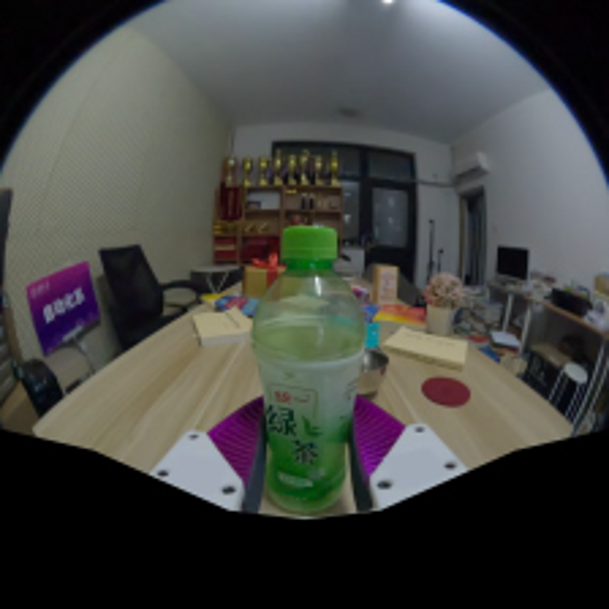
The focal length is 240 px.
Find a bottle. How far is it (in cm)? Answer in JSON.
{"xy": [308, 330], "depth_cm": 9.2}
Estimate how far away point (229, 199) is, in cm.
279.6
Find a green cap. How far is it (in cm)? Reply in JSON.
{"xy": [300, 243], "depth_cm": 10.1}
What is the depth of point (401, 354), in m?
0.448
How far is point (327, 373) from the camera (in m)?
0.093
